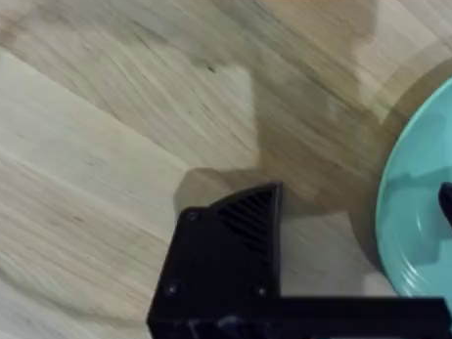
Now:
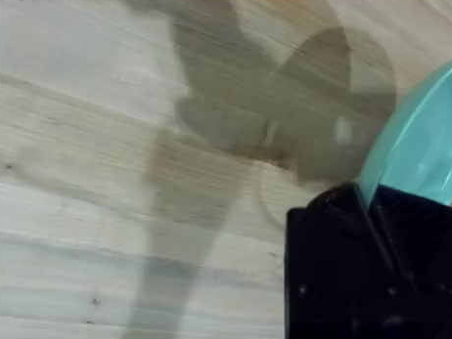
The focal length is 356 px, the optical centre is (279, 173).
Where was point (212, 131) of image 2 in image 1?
out of view
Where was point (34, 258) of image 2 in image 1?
out of view
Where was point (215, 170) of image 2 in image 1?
out of view
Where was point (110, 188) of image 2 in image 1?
out of view
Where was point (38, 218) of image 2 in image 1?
out of view
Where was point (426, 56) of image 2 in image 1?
out of view
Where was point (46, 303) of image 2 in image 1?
out of view
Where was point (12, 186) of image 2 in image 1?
out of view
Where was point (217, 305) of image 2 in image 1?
out of view
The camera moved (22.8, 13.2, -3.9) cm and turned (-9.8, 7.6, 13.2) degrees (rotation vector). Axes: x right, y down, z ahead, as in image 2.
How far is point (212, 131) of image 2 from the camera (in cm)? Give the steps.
In image 1: out of view, so can't triangulate
Estimated depth: about 36.0 cm
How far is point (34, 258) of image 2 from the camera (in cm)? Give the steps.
In image 1: out of view, so can't triangulate
Estimated depth: about 34.1 cm
